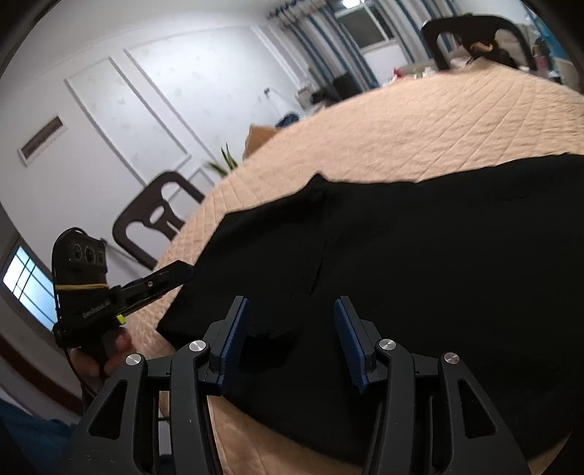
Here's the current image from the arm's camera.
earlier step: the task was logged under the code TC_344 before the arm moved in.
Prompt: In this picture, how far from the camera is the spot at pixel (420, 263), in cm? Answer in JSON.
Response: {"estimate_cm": 12.0}

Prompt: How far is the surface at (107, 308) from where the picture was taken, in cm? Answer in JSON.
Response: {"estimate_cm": 12.8}

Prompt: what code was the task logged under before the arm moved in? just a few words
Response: it was TC_344

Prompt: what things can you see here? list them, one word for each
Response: gripper, fabric, bedspread, chairs, doors, window, curtains, plant, hand

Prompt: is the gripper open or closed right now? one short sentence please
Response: the gripper is open.

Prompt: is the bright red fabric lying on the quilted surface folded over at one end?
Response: the fabric lying on the quilted surface is black, not bright red.

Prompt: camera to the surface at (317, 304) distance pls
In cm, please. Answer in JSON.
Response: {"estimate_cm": 14.7}

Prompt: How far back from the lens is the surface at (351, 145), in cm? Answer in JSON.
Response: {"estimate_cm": 31.4}

